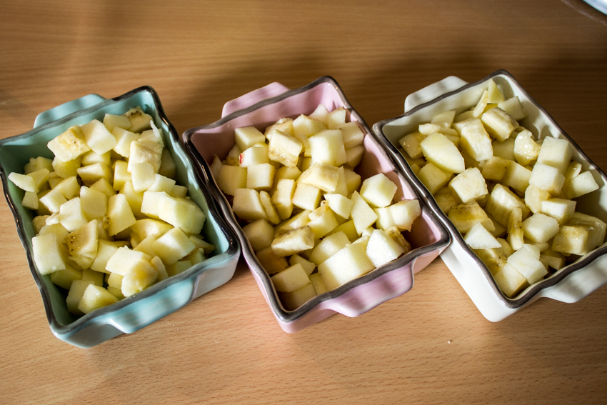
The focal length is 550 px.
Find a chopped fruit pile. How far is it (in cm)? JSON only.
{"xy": [506, 189], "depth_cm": 30.6}
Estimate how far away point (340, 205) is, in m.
0.289
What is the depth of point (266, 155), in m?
0.314
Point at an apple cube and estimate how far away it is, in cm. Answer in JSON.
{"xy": [345, 266], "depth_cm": 27.9}
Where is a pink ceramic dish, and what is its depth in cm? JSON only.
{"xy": [371, 164], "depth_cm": 32.1}
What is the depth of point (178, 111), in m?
0.380
